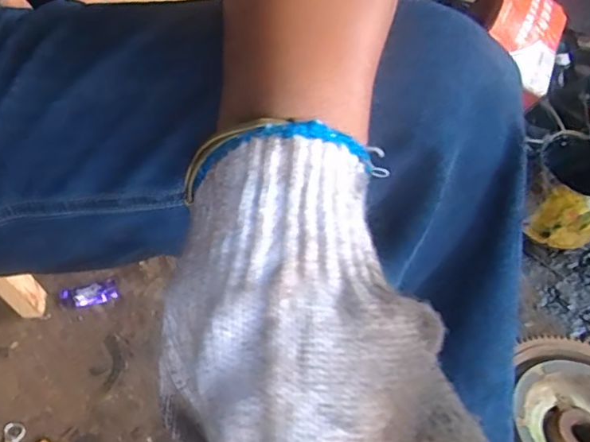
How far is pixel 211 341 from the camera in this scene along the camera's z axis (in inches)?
4.76

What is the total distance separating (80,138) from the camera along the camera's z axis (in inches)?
11.33

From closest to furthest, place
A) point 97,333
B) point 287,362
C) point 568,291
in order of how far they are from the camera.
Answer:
point 287,362, point 97,333, point 568,291

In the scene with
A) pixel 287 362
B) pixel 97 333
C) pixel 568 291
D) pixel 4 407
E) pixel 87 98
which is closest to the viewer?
pixel 287 362

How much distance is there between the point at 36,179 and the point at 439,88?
0.212 metres

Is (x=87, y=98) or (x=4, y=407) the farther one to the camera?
(x=4, y=407)

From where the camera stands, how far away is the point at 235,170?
0.148 meters

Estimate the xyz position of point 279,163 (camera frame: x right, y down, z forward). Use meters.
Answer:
(-0.004, -0.015, 0.143)

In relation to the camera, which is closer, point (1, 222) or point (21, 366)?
point (1, 222)

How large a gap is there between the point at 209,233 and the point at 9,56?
235mm

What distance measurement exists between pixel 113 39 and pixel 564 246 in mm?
765

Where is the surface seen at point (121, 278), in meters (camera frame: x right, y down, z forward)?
(-0.228, 0.076, 0.710)

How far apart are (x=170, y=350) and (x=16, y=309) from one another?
549 mm

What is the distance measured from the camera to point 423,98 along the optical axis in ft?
0.802

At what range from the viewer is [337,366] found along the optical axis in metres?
0.115

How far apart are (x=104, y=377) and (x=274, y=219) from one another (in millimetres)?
555

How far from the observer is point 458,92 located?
0.244m

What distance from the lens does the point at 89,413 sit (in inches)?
22.82

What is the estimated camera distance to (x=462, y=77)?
0.807 feet

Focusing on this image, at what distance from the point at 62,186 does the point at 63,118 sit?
36mm

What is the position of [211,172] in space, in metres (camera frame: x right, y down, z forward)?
(-0.024, -0.014, 0.158)

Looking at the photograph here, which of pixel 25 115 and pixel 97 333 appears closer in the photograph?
pixel 25 115

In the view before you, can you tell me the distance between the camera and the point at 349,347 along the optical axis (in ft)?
0.385
